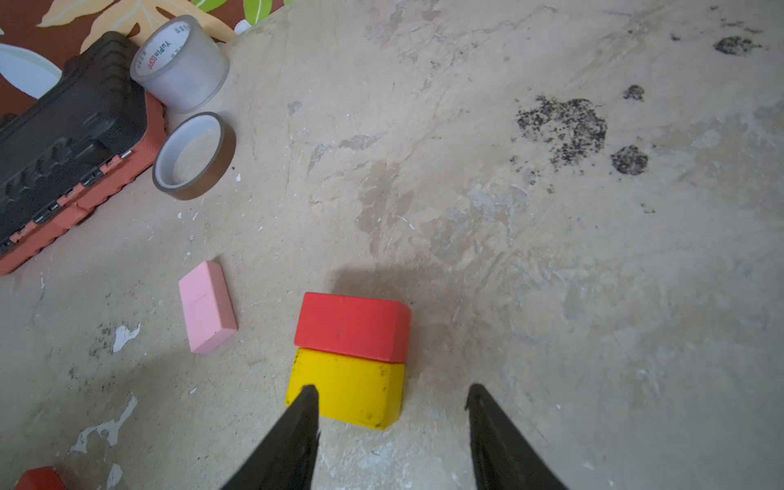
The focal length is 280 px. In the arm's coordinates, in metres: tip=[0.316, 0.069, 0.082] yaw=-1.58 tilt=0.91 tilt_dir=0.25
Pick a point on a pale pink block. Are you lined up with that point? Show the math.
Pale pink block: at (210, 324)
Going straight down, the gripper lands at: (426, 388)
Gap right in the image ≈ -0.153 m
Gap up in the image ≈ 0.038 m
Image right, in the arm's axes = (cos(yaw), sin(yaw)) = (cos(-1.58), sin(-1.58)) = (-0.009, -1.000)
Image up, in the arm's axes = (-sin(yaw), cos(yaw)) = (1.000, -0.009)
Move = gap right * image right + gap up * image up = -0.153 * (-0.009, -1.000) + 0.038 * (1.000, -0.009) = (0.039, 0.153) m
New position = tip + move = (0.316, 0.069) + (0.039, 0.153) = (0.355, 0.222) m
Distance to move = sqrt(0.039^2 + 0.153^2) = 0.158 m
Lined up (within 0.02 m)? 0.158 >= 0.02, so no
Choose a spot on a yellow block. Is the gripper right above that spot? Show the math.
Yellow block: at (357, 385)
Going straight down, the gripper lands at: (426, 388)
Gap right in the image ≈ -0.030 m
Gap up in the image ≈ 0.003 m
Image right, in the arm's axes = (cos(yaw), sin(yaw)) = (cos(-1.58), sin(-1.58)) = (-0.009, -1.000)
Image up, in the arm's axes = (-sin(yaw), cos(yaw)) = (1.000, -0.009)
Move = gap right * image right + gap up * image up = -0.030 * (-0.009, -1.000) + 0.003 * (1.000, -0.009) = (0.003, 0.030) m
New position = tip + move = (0.316, 0.069) + (0.003, 0.030) = (0.319, 0.099) m
Distance to move = sqrt(0.003^2 + 0.030^2) = 0.030 m
Lined up (within 0.02 m)? 0.030 >= 0.02, so no
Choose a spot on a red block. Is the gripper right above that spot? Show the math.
Red block: at (347, 325)
Going straight down, the gripper lands at: (426, 388)
Gap right in the image ≈ -0.037 m
Gap up in the image ≈ 0.030 m
Image right, in the arm's axes = (cos(yaw), sin(yaw)) = (cos(-1.58), sin(-1.58)) = (-0.009, -1.000)
Image up, in the arm's axes = (-sin(yaw), cos(yaw)) = (1.000, -0.009)
Move = gap right * image right + gap up * image up = -0.037 * (-0.009, -1.000) + 0.030 * (1.000, -0.009) = (0.030, 0.037) m
New position = tip + move = (0.316, 0.069) + (0.030, 0.037) = (0.346, 0.106) m
Distance to move = sqrt(0.030^2 + 0.037^2) = 0.048 m
Lined up (within 0.02 m)? 0.048 >= 0.02, so no
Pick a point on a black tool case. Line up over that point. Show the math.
Black tool case: at (85, 123)
Going straight down, the gripper lands at: (426, 388)
Gap right in the image ≈ -0.314 m
Gap up in the image ≈ 0.217 m
Image right, in the arm's axes = (cos(yaw), sin(yaw)) = (cos(-1.58), sin(-1.58)) = (-0.009, -1.000)
Image up, in the arm's axes = (-sin(yaw), cos(yaw)) = (1.000, -0.009)
Move = gap right * image right + gap up * image up = -0.314 * (-0.009, -1.000) + 0.217 * (1.000, -0.009) = (0.220, 0.312) m
New position = tip + move = (0.316, 0.069) + (0.220, 0.312) = (0.536, 0.381) m
Distance to move = sqrt(0.220^2 + 0.312^2) = 0.382 m
Lined up to begin with (within 0.02 m)? 0.382 >= 0.02, so no
